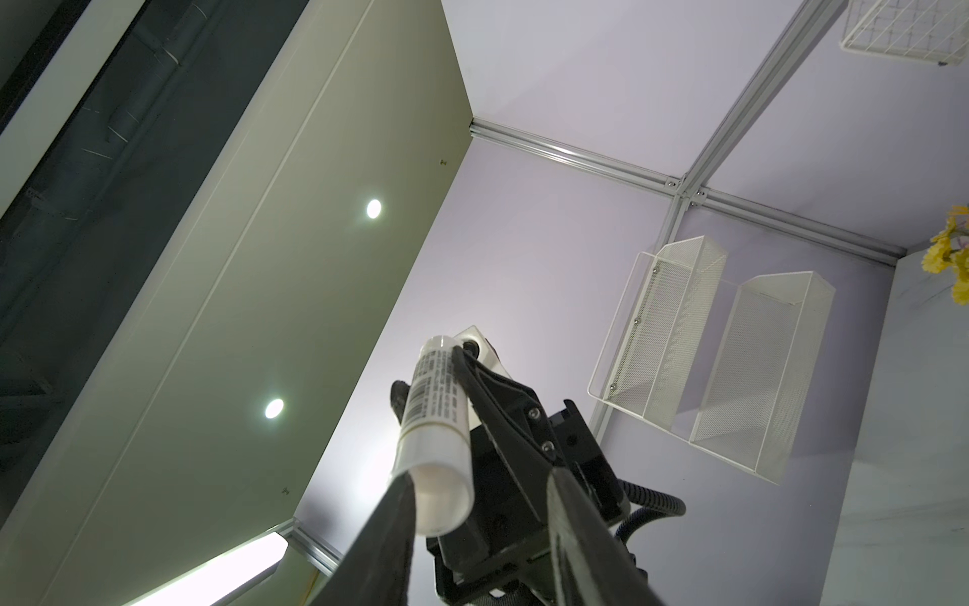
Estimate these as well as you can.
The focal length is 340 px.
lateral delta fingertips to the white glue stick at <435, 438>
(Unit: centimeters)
1.4 to the left
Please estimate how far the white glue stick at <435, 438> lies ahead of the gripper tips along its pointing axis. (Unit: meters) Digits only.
0.012
